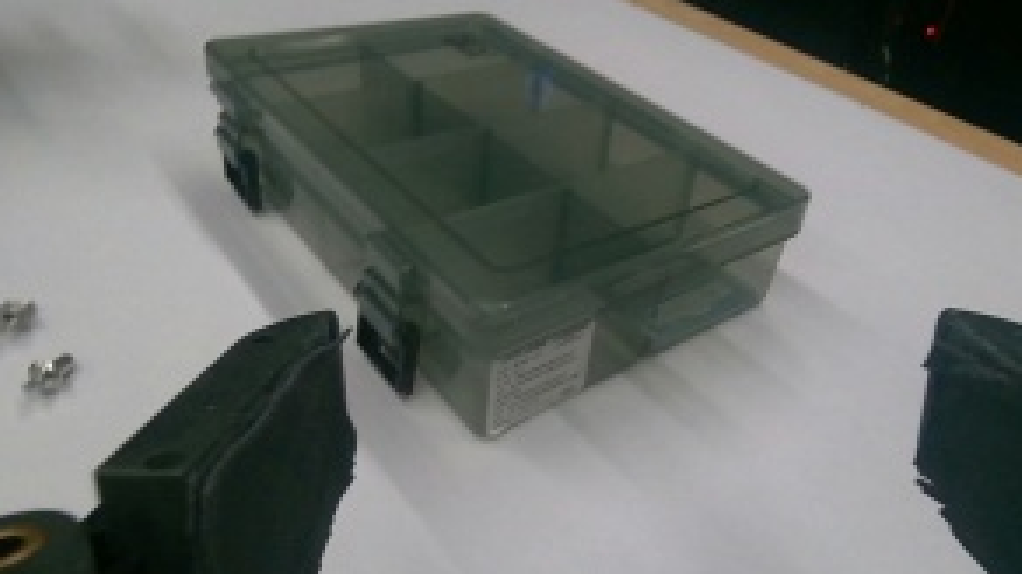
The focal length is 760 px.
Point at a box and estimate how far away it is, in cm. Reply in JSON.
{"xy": [544, 229], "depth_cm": 23.7}
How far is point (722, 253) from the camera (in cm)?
23.6
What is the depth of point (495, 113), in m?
0.339
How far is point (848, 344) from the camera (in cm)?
27.2
